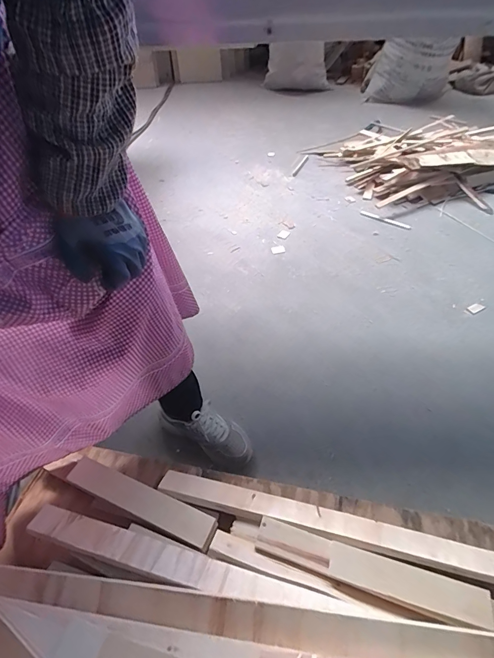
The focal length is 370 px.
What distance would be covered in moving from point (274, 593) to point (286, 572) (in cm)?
3.9

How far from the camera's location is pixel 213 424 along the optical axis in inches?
34.00

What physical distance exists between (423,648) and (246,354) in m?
0.770

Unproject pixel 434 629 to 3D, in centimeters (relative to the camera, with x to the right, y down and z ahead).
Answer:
(24.6, 39.5, 48.1)

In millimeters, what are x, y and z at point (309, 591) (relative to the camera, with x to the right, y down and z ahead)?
(93, 391, 546)

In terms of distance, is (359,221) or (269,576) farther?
(359,221)

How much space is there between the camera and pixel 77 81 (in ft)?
1.146

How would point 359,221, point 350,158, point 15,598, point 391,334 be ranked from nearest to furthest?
point 15,598
point 391,334
point 359,221
point 350,158

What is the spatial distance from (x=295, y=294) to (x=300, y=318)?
0.407 feet

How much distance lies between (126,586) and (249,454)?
38.7 centimetres

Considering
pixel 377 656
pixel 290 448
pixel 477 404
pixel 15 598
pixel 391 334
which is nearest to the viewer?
pixel 377 656

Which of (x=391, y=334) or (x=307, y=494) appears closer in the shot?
(x=307, y=494)

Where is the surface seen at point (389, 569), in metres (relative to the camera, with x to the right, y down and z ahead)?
(0.223, 0.376, 0.574)

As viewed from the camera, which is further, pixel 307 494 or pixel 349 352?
pixel 349 352

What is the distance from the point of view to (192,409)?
825mm

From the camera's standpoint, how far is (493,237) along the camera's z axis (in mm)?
1592

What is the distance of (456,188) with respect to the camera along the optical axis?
172.2cm

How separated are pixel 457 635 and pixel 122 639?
424 millimetres

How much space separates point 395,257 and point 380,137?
0.875 metres

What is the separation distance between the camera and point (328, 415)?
0.964 meters

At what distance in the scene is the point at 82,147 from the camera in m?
0.401

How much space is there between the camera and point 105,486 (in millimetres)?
666

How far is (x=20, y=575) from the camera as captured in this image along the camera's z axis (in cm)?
54.9
